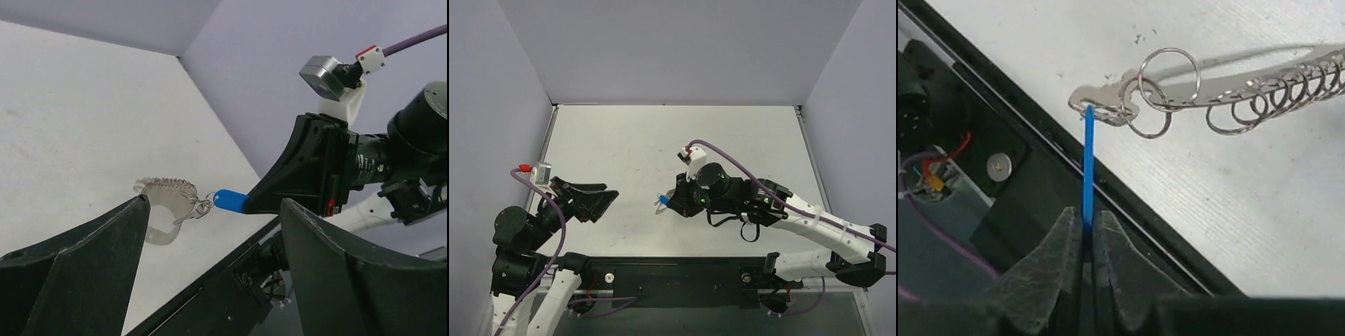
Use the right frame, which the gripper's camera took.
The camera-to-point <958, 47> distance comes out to 20 inches.
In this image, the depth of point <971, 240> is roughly 20 inches.
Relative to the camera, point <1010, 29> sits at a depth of 19 inches.
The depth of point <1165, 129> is 17 inches.
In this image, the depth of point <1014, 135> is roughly 19 inches.
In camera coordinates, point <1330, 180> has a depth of 15 inches.
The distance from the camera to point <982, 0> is 20 inches.
